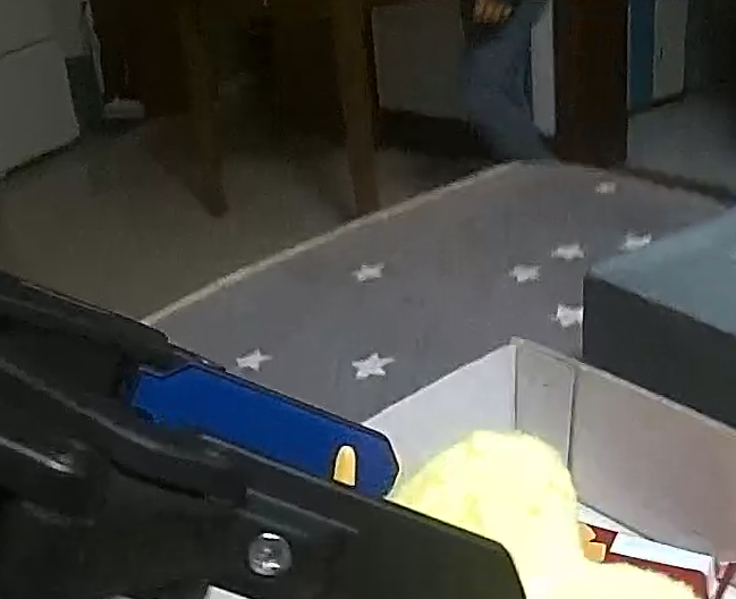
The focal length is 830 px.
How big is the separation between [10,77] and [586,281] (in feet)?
13.431

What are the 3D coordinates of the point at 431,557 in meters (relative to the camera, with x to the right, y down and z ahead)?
(0.009, 0.037, 0.117)

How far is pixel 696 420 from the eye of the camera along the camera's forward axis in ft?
0.897

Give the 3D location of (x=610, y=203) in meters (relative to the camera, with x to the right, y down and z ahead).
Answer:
(0.187, -0.079, 0.645)

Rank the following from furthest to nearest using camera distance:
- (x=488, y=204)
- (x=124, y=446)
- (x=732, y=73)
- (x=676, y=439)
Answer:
(x=732, y=73), (x=488, y=204), (x=676, y=439), (x=124, y=446)

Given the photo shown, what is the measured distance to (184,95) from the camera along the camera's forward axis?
4111 millimetres

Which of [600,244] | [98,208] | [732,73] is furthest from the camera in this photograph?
[732,73]

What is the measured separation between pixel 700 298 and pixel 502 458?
0.236 m

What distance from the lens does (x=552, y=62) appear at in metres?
2.509

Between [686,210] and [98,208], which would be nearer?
[686,210]

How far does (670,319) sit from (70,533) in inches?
11.97

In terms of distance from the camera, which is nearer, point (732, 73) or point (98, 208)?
point (98, 208)

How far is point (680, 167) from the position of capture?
8.590ft

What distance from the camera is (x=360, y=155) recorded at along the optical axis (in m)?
2.187

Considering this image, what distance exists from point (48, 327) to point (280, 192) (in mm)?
2720

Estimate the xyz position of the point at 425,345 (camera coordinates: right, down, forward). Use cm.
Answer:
(3.3, 2.6, 47.8)

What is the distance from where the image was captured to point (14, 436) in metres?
0.083

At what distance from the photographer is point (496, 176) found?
0.735m

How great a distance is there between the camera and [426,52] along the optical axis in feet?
9.340

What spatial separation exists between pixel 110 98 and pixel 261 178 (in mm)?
1820

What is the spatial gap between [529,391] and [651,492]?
0.213 ft

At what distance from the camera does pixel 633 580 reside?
125mm

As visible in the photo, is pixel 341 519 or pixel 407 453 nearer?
pixel 341 519
